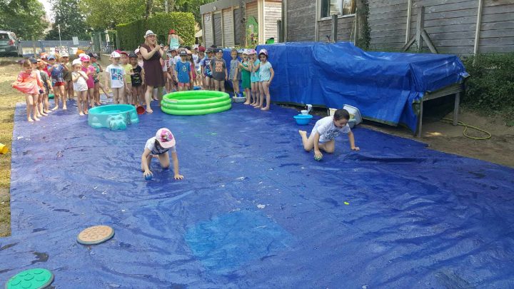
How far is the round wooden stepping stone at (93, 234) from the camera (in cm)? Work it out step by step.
Edges: (77, 237), (114, 232)
True size ≈ 36.1 cm
Apparent size = √((114 − 77)² + (237 − 232)²) = 37 px
Focal length ≈ 370 px
Distance from the camera = focal length × true size ÷ apparent size = 370 × 36.1 ÷ 37 = 361.0 cm
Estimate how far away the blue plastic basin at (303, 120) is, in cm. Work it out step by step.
Edges: (293, 117), (312, 118)
True size ≈ 40.7 cm
Apparent size = √((312 − 293)² + (118 − 117)²) = 19 px
Distance from the camera = focal length × true size ÷ apparent size = 370 × 40.7 ÷ 19 = 792.6 cm
